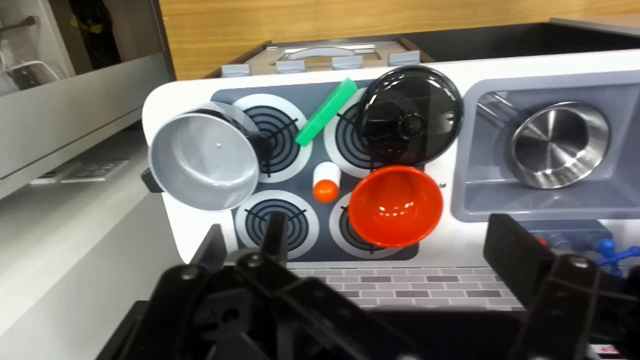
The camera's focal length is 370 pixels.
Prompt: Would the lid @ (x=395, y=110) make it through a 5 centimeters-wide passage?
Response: no

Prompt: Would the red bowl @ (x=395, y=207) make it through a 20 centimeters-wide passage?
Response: yes

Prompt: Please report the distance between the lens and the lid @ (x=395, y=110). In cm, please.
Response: 42.2 centimeters

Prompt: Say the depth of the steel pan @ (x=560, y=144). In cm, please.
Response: 49.4 centimeters

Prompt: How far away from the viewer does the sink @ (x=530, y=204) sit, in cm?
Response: 50.0 centimeters

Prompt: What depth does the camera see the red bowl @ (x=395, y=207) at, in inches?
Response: 18.2 inches

